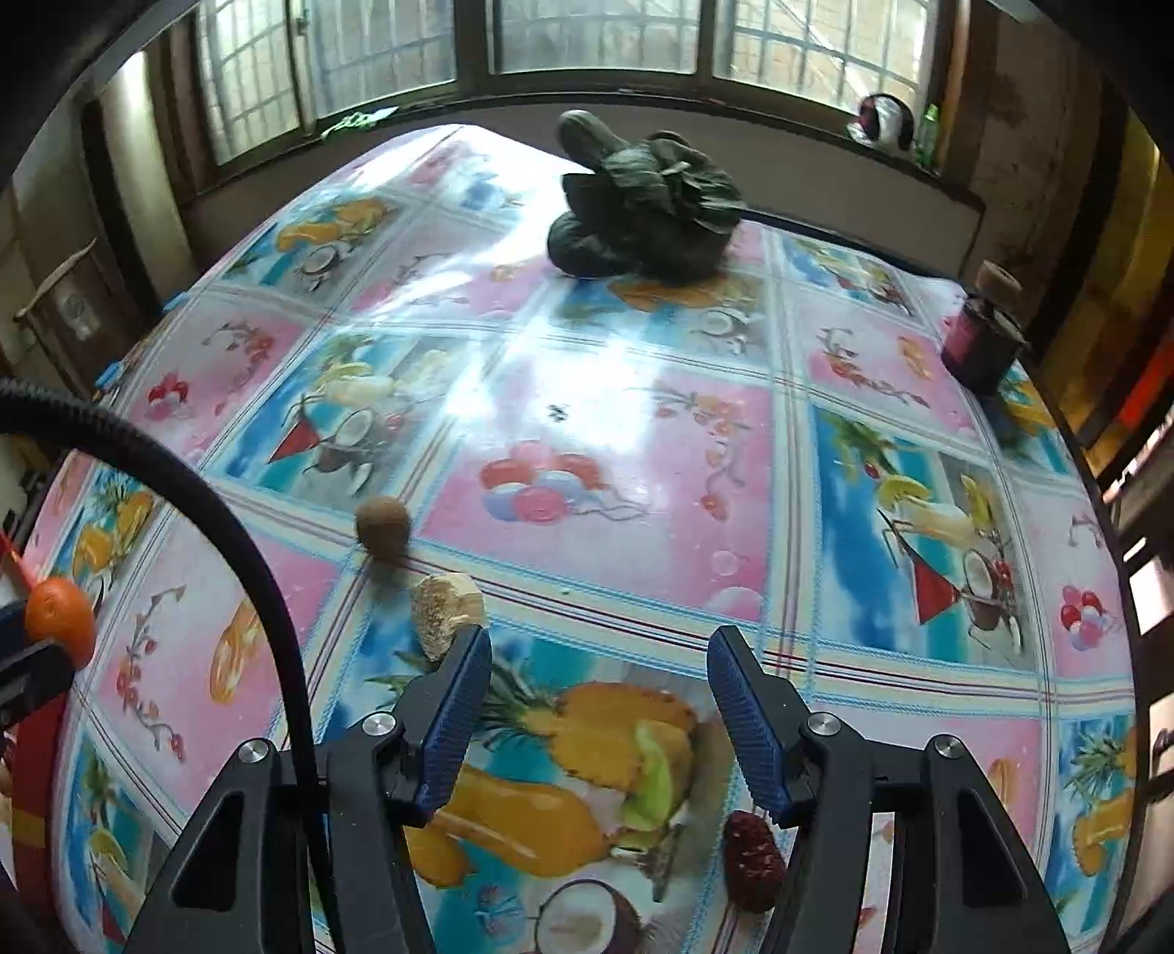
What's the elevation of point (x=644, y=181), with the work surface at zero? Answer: 0.063 metres
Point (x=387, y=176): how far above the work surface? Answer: 0.066 metres
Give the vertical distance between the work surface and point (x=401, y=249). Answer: 0.018 metres
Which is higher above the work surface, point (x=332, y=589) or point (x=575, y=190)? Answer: point (x=575, y=190)
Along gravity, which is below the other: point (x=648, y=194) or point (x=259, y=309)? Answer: point (x=259, y=309)
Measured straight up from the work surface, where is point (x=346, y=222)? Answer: 0.046 metres
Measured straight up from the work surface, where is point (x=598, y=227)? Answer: 0.028 metres
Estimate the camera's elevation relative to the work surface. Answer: 0.138 metres
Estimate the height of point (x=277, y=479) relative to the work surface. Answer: 0.000 metres
